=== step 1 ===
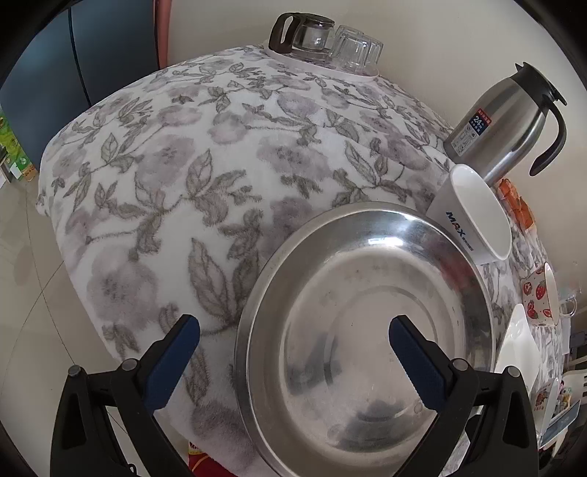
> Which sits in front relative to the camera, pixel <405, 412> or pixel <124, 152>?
pixel <405, 412>
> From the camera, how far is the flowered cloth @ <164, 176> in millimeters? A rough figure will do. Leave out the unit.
176
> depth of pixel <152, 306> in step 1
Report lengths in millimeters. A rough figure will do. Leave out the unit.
134
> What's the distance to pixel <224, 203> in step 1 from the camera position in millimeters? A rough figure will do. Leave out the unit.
177
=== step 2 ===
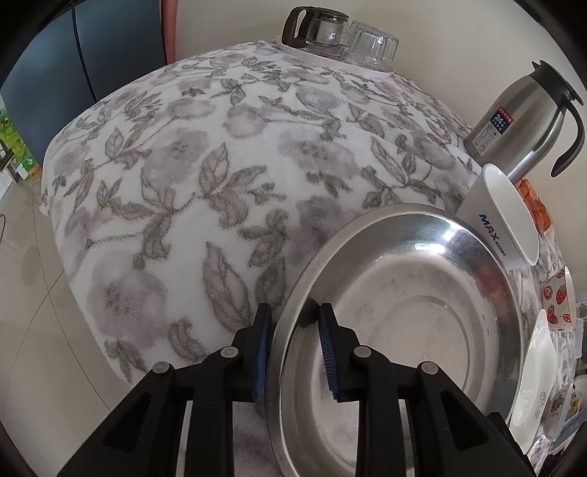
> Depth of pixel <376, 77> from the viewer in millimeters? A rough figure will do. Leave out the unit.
319
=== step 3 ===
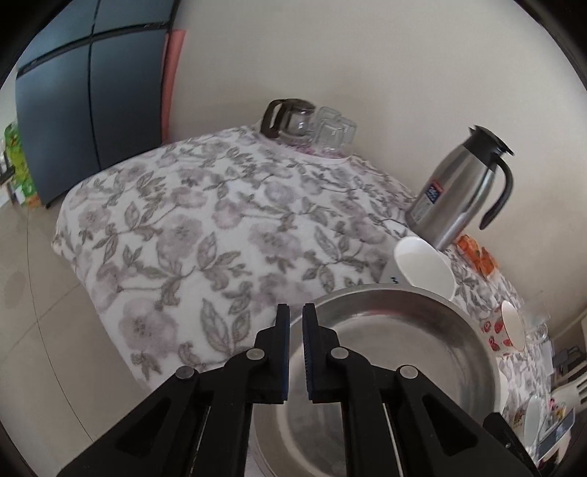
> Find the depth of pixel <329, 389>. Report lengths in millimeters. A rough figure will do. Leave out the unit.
69
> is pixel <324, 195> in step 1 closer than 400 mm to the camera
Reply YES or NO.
YES
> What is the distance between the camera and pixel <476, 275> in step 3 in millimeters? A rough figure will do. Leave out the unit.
390
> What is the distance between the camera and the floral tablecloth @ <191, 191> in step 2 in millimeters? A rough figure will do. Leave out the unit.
155
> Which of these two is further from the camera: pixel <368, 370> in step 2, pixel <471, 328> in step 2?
pixel <471, 328> in step 2
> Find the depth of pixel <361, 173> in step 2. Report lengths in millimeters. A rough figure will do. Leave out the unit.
189
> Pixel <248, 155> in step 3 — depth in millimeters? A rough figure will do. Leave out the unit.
447
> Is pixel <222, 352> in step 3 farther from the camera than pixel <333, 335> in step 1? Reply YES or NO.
YES
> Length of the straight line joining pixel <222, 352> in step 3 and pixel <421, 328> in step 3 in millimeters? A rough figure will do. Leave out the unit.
185
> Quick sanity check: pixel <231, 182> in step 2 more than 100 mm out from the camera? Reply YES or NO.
YES
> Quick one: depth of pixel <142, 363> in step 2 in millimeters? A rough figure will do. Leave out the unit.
103
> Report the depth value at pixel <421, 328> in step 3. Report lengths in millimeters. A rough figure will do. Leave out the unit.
163
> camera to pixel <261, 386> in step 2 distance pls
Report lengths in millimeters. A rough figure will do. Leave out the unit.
73
